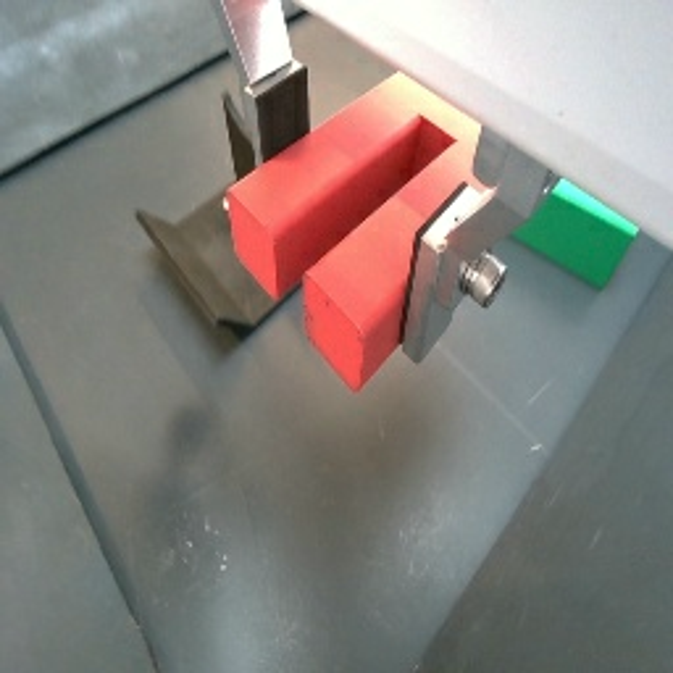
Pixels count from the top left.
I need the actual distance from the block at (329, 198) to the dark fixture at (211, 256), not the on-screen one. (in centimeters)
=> Roughly 24.2 cm.
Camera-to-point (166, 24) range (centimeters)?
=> 48.2 cm, roughly.
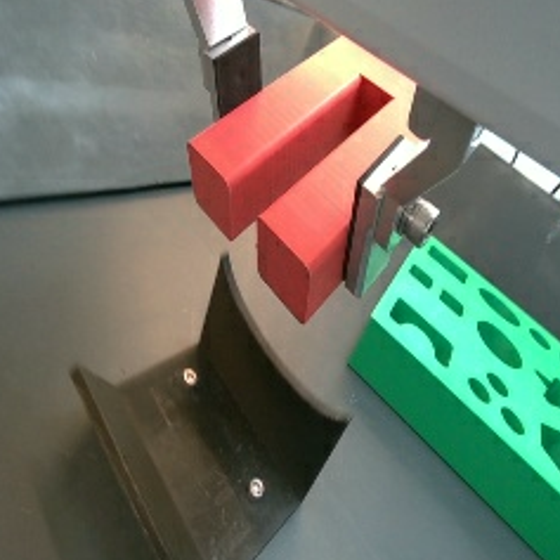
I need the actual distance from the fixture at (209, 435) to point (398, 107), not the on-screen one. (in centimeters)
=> Roughly 19.3 cm.
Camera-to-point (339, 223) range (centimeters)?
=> 11.8 cm, roughly.
